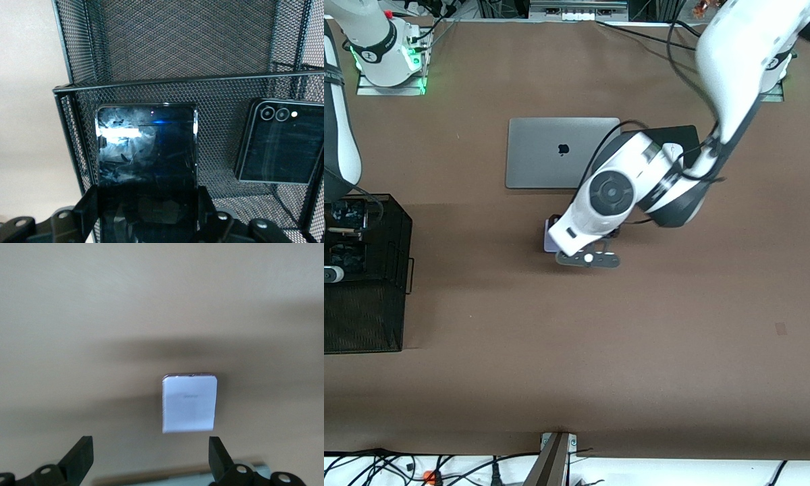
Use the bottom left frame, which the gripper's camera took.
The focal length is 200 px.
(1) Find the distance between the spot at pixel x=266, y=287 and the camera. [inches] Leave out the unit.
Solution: 10.0
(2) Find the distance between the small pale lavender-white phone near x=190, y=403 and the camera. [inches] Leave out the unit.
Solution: 10.4
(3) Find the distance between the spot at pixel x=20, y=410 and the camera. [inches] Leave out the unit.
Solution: 10.1
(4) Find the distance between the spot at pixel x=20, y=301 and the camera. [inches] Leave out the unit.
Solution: 8.8
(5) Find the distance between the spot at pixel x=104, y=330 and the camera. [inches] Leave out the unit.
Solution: 9.6
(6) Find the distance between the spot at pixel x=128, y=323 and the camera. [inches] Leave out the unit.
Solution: 9.6
